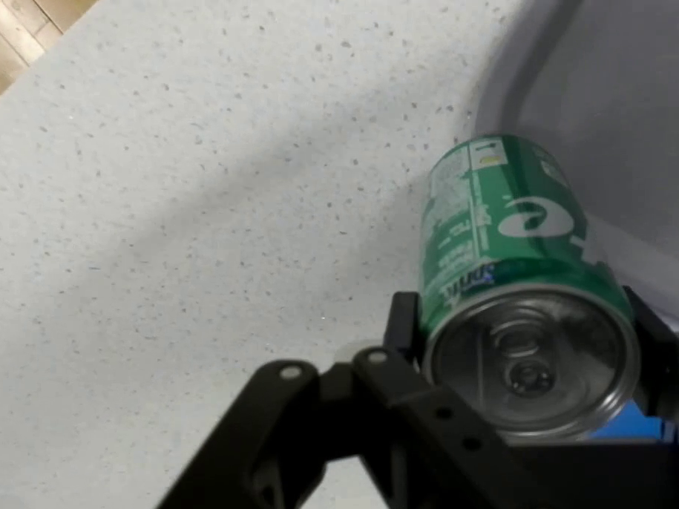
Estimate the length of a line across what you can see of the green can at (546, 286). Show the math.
True size ≈ 5.2 cm
Endpoints: (421, 290), (618, 284)
Size in the image = √((618 − 421)² + (290 − 284)²) = 197 px
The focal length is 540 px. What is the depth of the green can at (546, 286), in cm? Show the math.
Distance = focal length × true size / size in the image = 540 × 5.2 / 197 = 14.3 cm
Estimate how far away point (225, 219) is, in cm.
27.8
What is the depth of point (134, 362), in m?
0.332
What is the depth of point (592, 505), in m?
0.081
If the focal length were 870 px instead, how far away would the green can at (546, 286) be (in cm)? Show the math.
Distance = focal length × true size / size in the image = 870 × 5.2 / 197 = 23.0 cm
